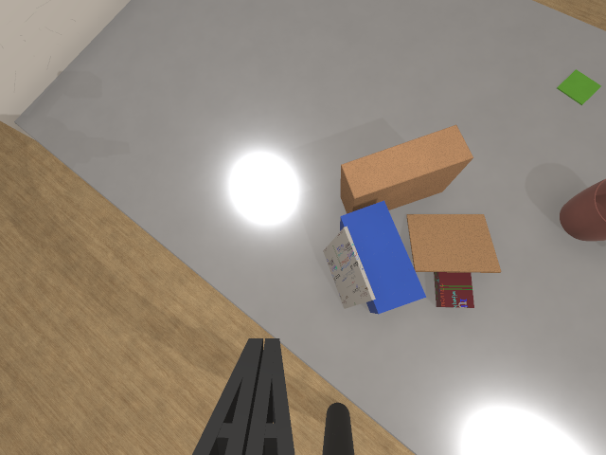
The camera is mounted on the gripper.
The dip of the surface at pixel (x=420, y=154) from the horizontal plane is 0°.
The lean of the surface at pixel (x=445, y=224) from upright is 71°.
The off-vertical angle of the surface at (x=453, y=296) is 90°.
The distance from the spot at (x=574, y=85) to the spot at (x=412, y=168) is 36 centimeters.
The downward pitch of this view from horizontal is 75°.
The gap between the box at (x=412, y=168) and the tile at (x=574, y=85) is 24 centimeters.
